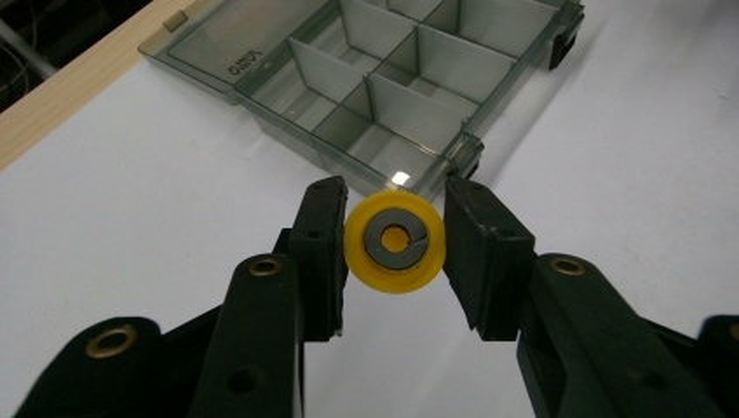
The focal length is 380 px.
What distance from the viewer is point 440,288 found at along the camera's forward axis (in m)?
0.193

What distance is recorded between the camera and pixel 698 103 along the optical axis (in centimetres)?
22.3

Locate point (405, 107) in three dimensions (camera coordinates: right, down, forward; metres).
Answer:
(0.020, -0.057, 0.211)

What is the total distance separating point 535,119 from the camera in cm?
23.3

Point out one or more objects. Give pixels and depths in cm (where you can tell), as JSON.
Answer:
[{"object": "yellow ring", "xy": [394, 241]}, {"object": "open organizer box", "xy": [410, 96], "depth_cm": 20.1}]

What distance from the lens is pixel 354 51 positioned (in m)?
0.283

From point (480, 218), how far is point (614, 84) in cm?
21.9

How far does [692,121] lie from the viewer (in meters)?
0.218

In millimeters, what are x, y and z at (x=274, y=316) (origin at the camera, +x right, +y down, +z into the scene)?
(-15, 17, 60)

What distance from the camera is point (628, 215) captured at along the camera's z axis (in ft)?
0.648

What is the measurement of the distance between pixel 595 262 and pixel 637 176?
5.9 cm

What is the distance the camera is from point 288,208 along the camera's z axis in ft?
0.747

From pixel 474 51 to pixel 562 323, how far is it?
18.8 centimetres

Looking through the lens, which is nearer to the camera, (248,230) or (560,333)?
(560,333)

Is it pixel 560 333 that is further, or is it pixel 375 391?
pixel 375 391

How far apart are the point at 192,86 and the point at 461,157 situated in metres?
0.218

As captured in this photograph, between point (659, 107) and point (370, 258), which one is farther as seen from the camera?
point (659, 107)

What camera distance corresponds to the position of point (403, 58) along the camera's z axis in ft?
0.756
